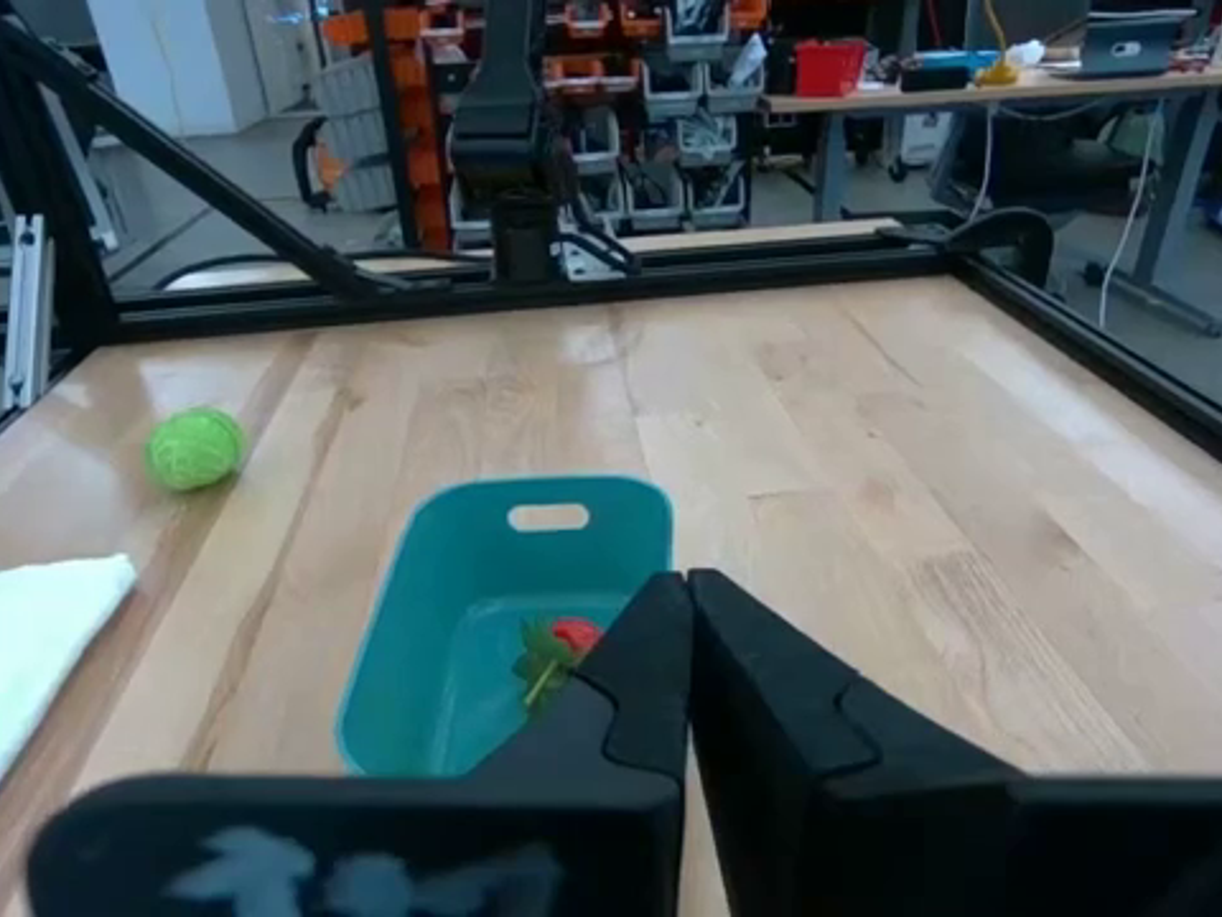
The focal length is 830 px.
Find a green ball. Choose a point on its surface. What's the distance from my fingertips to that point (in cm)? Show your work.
Where the fingertips would meet: pixel (681, 603), depth ≈ 10.9 cm
Green ball: pixel (194, 447), depth ≈ 45.6 cm
Ahead = object depth − fingertip depth = 45.6 − 10.9 = 34.7 cm
Right of the fingertips ≈ -23.5 cm
Down from the fingertips ≈ -2.7 cm
Straight-line distance = √(ahead² + right² + down²) = √(34.7² + (-23.5)² + (-2.7)²) = 42.0 cm
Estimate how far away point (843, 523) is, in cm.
41.5
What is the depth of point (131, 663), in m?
0.35
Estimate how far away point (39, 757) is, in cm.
31.0
